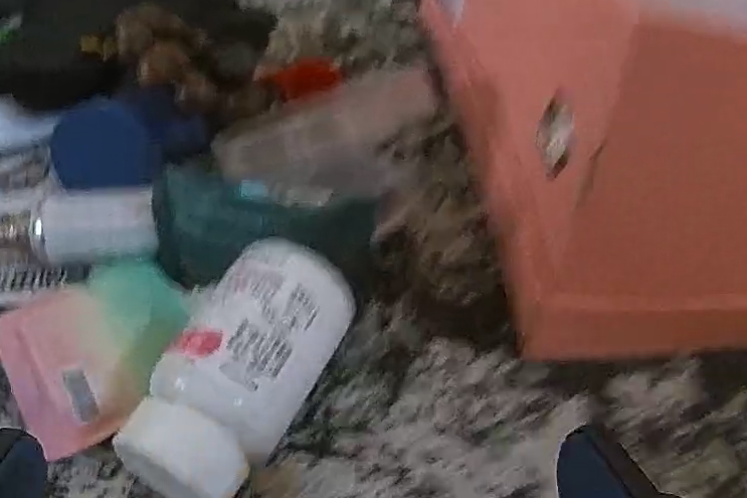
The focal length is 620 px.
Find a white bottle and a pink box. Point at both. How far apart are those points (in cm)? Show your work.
White bottle: at (241, 370), depth: about 17.4 cm
Pink box: at (727, 134), depth: about 14.9 cm
Offset across the image: about 15.9 cm
Depth offset = 17.4 - 14.9 = 2.5 cm
Straight-line distance = sqrt(offset across the image^2 + depth offset^2) = sqrt(15.9^2 + 2.5^2) = 16.1 cm
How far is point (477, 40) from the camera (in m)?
0.290
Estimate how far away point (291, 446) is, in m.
0.196
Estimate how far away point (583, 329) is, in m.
0.199
